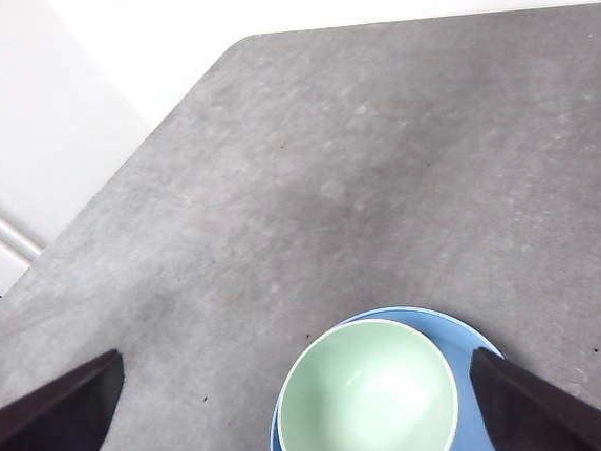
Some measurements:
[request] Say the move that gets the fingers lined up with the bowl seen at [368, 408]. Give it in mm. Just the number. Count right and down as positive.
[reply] [59, 193]
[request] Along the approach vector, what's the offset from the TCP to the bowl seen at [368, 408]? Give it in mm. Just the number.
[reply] 216
